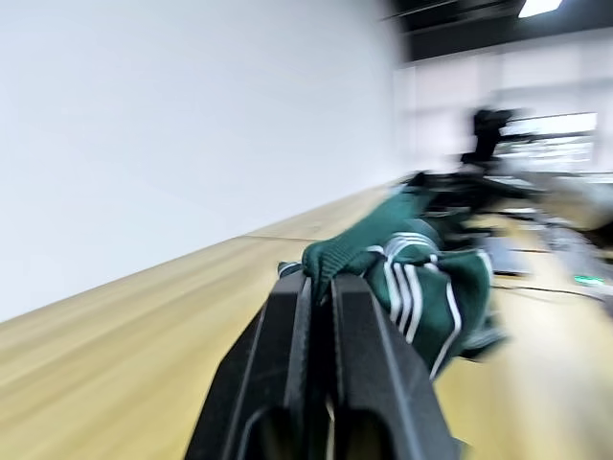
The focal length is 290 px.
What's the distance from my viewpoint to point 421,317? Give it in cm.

Roughly 9.8 cm.

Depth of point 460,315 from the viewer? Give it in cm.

Roughly 10.1 cm.

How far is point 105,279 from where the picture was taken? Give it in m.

Roughly 0.749 m.

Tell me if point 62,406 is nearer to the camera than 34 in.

Yes.

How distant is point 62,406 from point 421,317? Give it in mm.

Roughly 511 mm.

